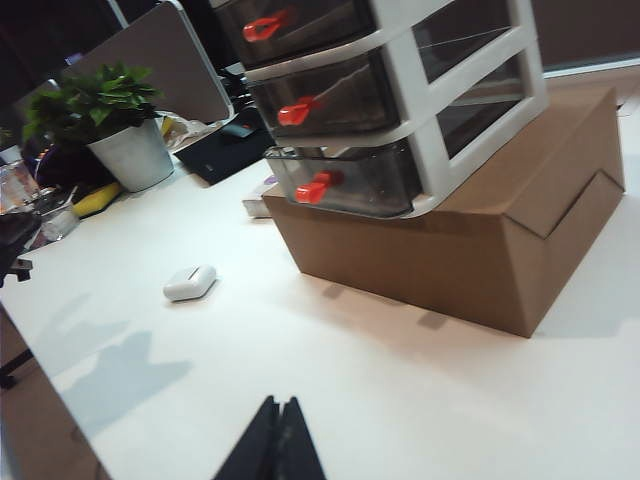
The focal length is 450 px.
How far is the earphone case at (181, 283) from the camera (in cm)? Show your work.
Physical size ≈ 5.8 cm
Endpoints: (163, 287), (216, 278)
Size in pixels = √((216 - 163)² + (287 - 278)²) = 54 px
Depth = focal length × physical size / size in pixels = 450 × 5.8 / 54 = 48.3 cm
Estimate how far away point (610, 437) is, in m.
0.215
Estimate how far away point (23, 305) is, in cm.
69.1
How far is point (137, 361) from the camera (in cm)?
43.5
